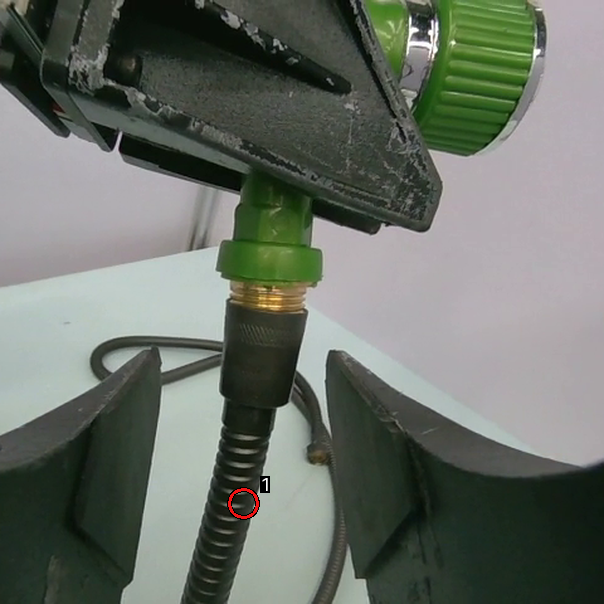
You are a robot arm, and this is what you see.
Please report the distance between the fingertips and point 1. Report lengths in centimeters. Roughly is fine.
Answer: 4cm
